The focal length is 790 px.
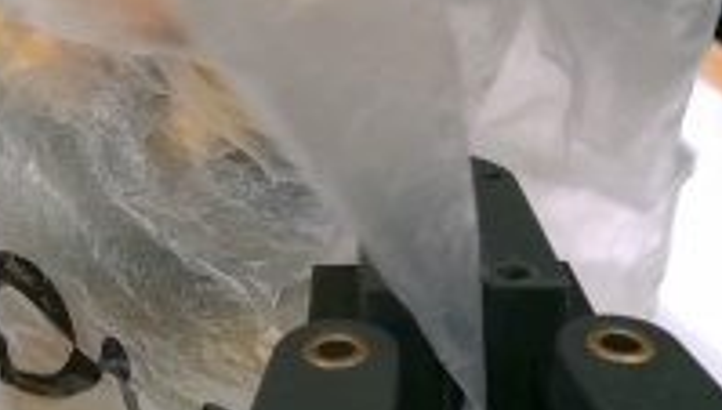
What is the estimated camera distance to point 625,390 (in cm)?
6.6

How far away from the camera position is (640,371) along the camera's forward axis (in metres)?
0.069

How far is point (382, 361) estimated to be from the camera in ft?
0.234

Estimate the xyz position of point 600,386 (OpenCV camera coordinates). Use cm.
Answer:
(2.0, 1.5, 6.7)

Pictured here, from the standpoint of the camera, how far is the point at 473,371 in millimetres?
81

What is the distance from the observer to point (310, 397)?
67 millimetres

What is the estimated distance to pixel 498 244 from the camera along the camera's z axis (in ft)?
0.289

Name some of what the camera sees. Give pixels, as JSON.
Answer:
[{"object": "film", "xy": [379, 5]}]

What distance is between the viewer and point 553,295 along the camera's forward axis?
0.259 ft

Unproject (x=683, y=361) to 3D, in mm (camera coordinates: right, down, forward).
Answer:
(28, 14, 70)

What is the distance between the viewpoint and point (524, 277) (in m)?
0.082
